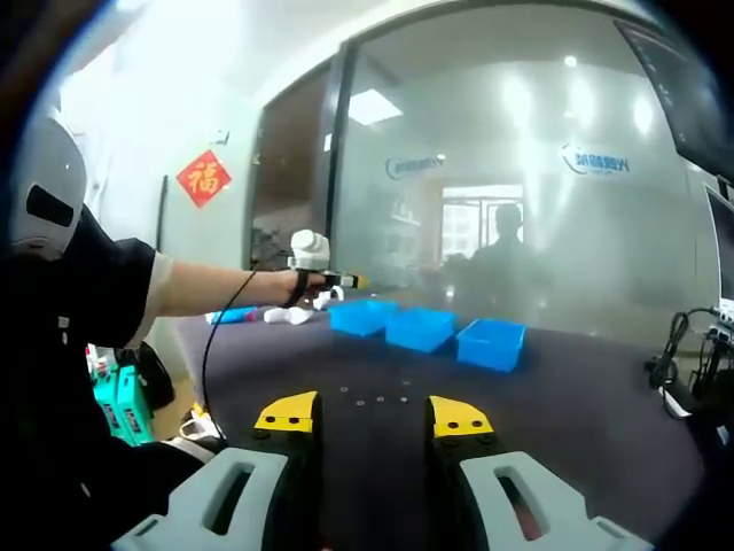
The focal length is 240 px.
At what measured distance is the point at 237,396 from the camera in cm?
25.4

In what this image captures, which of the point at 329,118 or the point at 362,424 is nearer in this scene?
the point at 362,424

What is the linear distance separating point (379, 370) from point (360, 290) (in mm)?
635

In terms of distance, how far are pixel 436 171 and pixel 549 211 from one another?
0.401 metres

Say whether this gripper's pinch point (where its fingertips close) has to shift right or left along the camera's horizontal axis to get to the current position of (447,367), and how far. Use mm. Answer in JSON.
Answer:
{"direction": "right", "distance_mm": 107}

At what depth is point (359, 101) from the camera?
3.033 feet

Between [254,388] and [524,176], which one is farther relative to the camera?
[524,176]

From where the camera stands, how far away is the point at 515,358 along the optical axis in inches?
13.74

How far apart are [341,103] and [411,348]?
1169mm

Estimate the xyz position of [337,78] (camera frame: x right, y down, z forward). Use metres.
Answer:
(-0.222, -1.103, 0.949)

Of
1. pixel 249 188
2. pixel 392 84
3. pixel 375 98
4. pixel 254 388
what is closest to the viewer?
pixel 254 388

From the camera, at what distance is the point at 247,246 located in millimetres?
1643

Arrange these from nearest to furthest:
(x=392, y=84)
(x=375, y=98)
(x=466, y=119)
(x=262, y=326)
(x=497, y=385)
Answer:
(x=497, y=385) → (x=262, y=326) → (x=466, y=119) → (x=392, y=84) → (x=375, y=98)

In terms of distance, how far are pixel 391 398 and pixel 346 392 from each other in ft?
0.200

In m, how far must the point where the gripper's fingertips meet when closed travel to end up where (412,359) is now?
0.315

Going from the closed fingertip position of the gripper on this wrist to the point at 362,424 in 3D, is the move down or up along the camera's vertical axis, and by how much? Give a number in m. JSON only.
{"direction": "down", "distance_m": 0.099}

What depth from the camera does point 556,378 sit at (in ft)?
1.013

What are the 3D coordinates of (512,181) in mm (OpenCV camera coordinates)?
(405, -311, 616)

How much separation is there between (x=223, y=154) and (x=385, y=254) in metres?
1.515

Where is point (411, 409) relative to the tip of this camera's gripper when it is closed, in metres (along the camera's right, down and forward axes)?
(0.028, 0.098, 0.142)

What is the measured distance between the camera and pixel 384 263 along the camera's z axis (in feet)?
3.020

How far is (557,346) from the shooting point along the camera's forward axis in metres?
0.457

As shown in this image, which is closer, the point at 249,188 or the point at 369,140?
the point at 369,140

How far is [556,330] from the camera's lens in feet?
1.880

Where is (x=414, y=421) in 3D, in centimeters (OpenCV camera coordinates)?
(4.0, 15.7, 24.4)

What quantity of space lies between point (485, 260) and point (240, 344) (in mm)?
694

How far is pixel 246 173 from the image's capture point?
1523 millimetres
